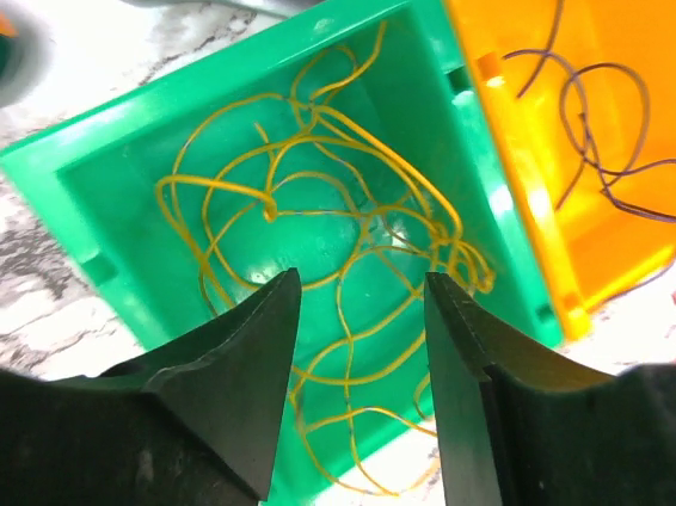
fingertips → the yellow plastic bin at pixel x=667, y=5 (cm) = 17
